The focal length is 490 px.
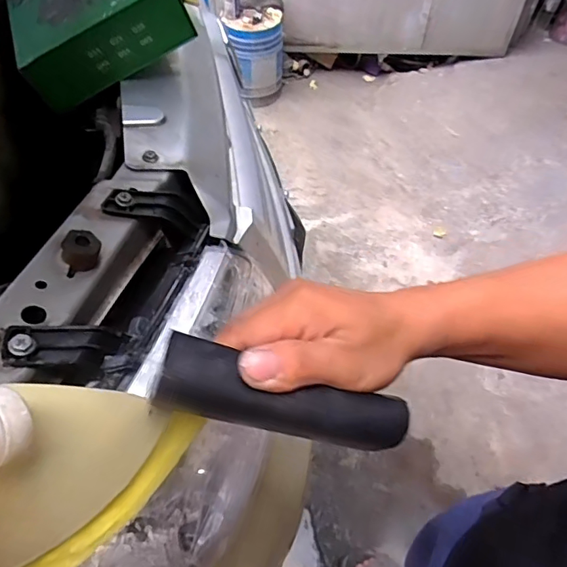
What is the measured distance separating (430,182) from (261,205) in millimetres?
1464

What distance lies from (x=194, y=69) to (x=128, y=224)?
0.29 metres

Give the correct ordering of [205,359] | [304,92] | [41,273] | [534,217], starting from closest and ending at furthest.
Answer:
[205,359]
[41,273]
[534,217]
[304,92]

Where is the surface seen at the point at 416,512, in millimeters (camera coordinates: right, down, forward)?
(344, 593, 1277)

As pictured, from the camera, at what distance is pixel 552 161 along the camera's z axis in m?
2.06

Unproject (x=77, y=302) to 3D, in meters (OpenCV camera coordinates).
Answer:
(-0.136, 0.013, 0.326)

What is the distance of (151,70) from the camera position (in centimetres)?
53.4

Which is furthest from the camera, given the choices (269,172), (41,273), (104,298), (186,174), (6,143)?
(269,172)

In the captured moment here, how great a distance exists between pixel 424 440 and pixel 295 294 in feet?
4.09

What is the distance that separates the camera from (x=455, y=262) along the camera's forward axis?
1.81 metres

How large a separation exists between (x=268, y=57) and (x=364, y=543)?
2.02 meters

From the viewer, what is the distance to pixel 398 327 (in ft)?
0.91

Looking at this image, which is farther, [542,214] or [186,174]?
[542,214]

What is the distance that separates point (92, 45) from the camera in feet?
1.58

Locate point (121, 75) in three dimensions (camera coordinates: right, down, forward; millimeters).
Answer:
(-169, -217, 515)

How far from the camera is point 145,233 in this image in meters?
0.40

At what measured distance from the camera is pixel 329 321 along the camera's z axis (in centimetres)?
26.6

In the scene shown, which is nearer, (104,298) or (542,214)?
(104,298)

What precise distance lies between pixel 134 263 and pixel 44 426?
0.591 ft

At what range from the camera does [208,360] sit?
0.826 feet

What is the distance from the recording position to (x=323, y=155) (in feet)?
7.32

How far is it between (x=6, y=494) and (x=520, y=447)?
139.4 cm

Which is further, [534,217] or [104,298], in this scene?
[534,217]
